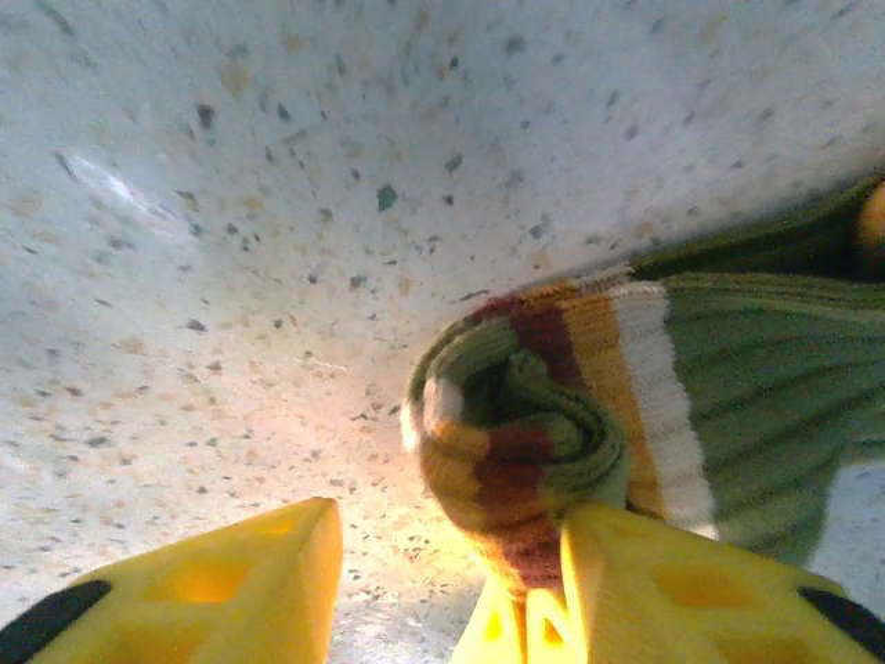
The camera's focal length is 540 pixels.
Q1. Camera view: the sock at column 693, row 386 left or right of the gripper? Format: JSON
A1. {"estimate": "right"}

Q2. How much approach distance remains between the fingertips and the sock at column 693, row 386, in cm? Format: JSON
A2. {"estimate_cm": 2.2}

